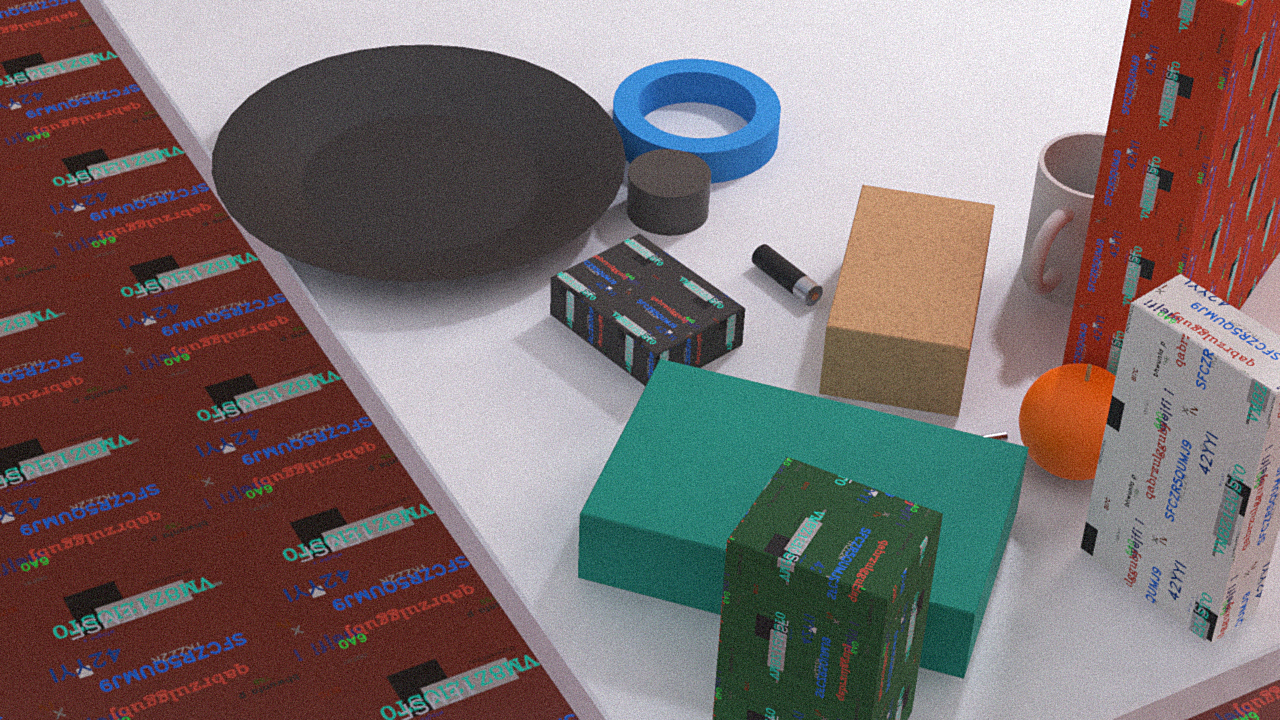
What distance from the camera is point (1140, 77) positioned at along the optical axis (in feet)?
4.091

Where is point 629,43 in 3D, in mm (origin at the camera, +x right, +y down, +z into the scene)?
(-7, -215, 1677)

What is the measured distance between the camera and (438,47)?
63.84 inches

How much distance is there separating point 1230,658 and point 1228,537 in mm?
74

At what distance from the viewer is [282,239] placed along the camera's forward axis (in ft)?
4.797

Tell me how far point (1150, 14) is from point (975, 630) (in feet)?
1.042

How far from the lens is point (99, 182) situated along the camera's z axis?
266.7 cm

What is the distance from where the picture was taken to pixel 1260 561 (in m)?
1.244

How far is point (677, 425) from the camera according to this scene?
4.276ft

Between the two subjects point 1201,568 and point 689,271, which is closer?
point 1201,568

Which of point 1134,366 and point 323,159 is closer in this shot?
point 1134,366

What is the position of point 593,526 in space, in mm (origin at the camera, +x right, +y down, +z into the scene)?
(-24, 84, 1252)

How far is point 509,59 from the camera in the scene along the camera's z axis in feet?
5.295

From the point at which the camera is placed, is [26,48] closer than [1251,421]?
No

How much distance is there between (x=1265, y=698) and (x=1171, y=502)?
3.198 feet

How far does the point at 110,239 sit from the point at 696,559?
1.486m

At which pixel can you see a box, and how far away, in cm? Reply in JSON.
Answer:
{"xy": [907, 300], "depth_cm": 138.8}

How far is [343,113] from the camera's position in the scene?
1.585 metres
